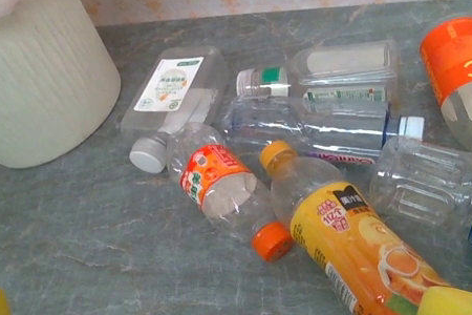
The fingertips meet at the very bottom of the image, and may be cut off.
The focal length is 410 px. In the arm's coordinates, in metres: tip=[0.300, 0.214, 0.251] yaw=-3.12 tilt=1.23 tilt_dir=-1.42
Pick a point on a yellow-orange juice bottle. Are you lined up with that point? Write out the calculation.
Yellow-orange juice bottle: pixel (377, 273)
Where the gripper would land, going straight down: below the picture
Error right in the picture ≈ 0.047 m
Error up in the picture ≈ 0.080 m
Picture right, in the arm's axes = (cos(yaw), sin(yaw)) = (cos(-3.12), sin(-3.12)) = (-1.000, -0.022)
Picture up, in the arm's axes = (-sin(yaw), cos(yaw)) = (0.022, -1.000)
Move = error right × picture right + error up × picture up = 0.047 × (-1.000, -0.022) + 0.080 × (0.022, -1.000) = (-0.045, -0.081) m
Goal = tip + move = (0.300, 0.214) + (-0.045, -0.081) = (0.255, 0.133) m
Distance to move = √((-0.045)² + (-0.081)²) = 0.093 m
Lined up (within 0.02 m)? 0.093 ≥ 0.02, so no
